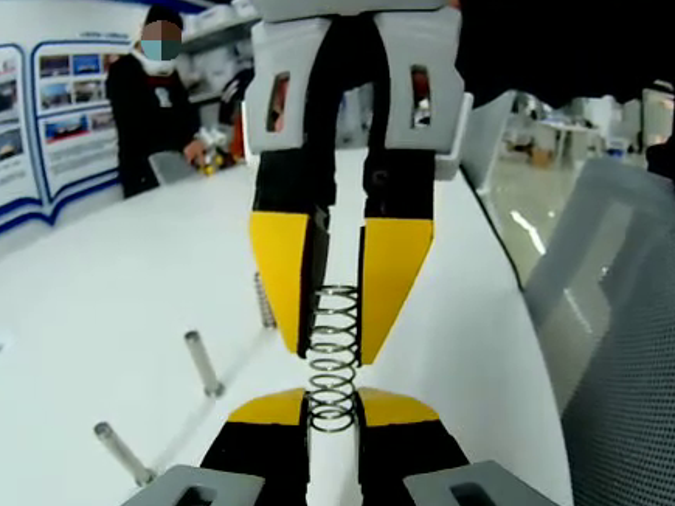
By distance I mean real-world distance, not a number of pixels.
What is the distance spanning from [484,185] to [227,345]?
2.899ft

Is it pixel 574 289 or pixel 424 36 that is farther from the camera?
pixel 574 289

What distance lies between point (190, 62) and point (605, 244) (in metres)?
3.35

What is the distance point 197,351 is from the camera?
0.21m

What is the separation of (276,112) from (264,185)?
0.100ft

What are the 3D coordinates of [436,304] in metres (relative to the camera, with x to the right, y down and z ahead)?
(0.100, 0.053, 0.320)

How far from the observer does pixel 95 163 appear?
183.1 centimetres

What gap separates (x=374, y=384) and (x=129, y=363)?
0.23 meters

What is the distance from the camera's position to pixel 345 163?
1.17m

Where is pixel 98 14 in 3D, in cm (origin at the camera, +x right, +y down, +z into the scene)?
(-178.4, -176.8, 147.6)

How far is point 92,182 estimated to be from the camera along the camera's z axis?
1.83 meters

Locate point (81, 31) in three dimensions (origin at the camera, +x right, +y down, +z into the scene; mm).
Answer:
(-1816, -1554, 1395)

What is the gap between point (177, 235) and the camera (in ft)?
1.95

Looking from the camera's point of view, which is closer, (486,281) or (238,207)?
(486,281)

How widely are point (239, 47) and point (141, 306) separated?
3259 mm

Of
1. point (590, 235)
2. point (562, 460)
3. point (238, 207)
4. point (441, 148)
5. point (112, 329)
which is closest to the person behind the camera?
point (441, 148)

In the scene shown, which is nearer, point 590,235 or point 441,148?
point 441,148

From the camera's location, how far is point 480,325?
0.28 m

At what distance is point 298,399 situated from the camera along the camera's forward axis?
0.317 ft

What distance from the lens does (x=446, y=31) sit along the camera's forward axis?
0.10m

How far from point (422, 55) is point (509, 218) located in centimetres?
277.5

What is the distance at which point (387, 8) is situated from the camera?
0.317 ft

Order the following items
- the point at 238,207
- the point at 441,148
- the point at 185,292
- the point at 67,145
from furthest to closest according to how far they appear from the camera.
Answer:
the point at 67,145, the point at 238,207, the point at 185,292, the point at 441,148
